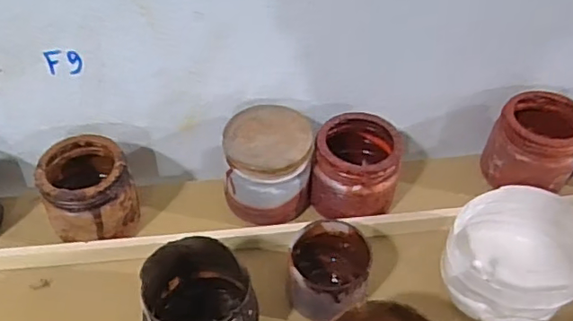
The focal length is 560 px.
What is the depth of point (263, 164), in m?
0.336
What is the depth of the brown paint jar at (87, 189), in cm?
35.5
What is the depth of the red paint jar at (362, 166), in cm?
36.4
